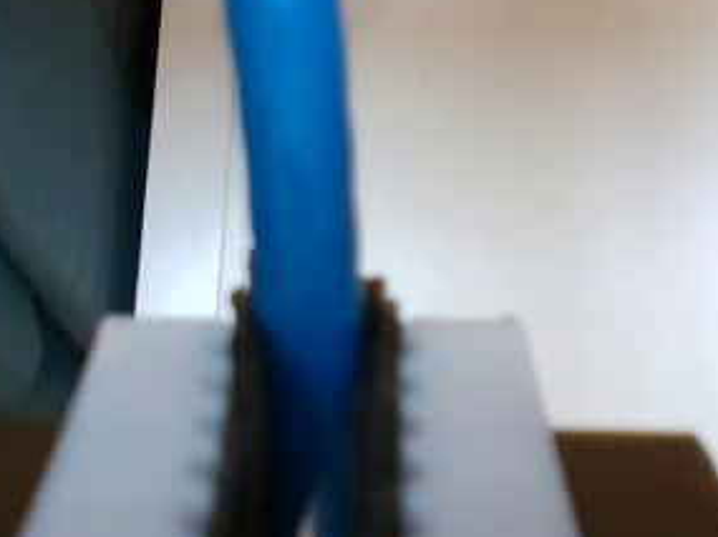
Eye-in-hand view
Question: Tell me how far into the scene the surface at (x=694, y=197) sits, measured from the camera.
Answer: 1.70 m

Question: how far the surface at (x=386, y=233) from the surface at (x=641, y=255)
Answer: 0.28 m

Question: The surface at (x=472, y=243) — depth?
Answer: 1.72 m

Question: The surface at (x=497, y=107) and the surface at (x=472, y=243): distance?
Answer: 0.17 m

